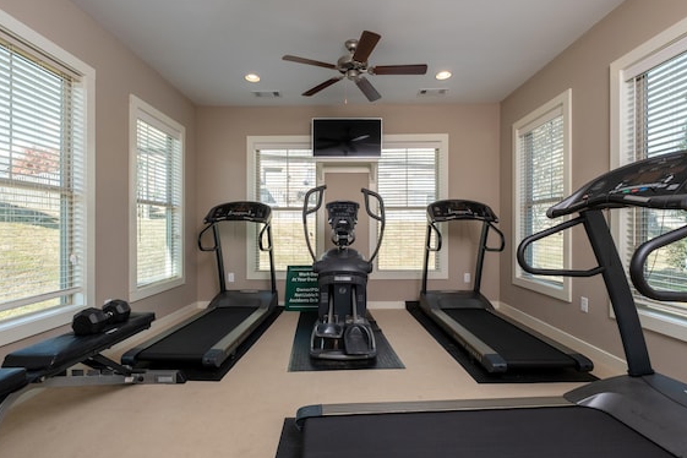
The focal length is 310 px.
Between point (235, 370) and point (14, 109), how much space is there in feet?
7.85

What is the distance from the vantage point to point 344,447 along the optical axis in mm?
1382

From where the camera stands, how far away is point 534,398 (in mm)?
1830

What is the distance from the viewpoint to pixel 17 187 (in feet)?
6.81

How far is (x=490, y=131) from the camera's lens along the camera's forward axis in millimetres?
4475

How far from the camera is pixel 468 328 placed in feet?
10.4

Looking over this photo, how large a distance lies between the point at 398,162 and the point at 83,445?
4.19m

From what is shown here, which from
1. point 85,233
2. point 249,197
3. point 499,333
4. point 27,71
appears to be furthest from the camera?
point 249,197

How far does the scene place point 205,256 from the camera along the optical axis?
446cm

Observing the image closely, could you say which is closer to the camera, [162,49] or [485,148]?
[162,49]

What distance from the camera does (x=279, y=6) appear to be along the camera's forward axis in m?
2.53

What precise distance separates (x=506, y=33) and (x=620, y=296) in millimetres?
2482

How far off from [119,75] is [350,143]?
8.48 feet

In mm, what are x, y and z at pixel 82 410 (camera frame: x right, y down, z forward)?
(-1642, 1146, 1920)

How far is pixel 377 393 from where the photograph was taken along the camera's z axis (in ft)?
7.09

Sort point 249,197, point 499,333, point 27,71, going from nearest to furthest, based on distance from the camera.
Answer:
point 27,71 < point 499,333 < point 249,197

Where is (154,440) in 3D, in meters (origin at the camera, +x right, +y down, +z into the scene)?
(-1.03, 1.15, 1.66)

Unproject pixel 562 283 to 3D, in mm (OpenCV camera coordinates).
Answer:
(2206, 555, 3188)

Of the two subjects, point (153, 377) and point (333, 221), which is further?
point (333, 221)

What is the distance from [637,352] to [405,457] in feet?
4.59

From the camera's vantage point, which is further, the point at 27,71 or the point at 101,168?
the point at 101,168

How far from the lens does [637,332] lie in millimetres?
1676

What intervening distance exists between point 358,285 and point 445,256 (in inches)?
74.4
